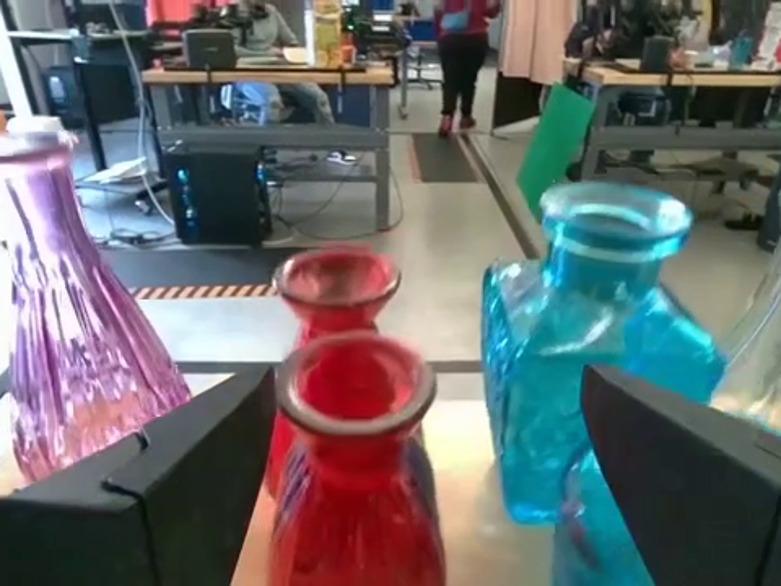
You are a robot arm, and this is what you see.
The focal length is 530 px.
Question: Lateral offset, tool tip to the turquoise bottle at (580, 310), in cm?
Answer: Right 5 cm.

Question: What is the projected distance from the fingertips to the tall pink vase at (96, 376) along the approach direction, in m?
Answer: Roughly 0.07 m.

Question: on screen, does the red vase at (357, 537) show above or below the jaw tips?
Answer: Below.

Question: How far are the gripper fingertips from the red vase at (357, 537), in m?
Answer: Roughly 0.05 m.

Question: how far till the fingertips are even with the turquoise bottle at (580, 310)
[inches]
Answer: Roughly 2 in.

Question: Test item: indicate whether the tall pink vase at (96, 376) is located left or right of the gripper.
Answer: Left.

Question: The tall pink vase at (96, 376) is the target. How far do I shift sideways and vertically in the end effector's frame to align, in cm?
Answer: Left 11 cm, down 4 cm.

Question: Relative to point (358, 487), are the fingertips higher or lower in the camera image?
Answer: Higher.

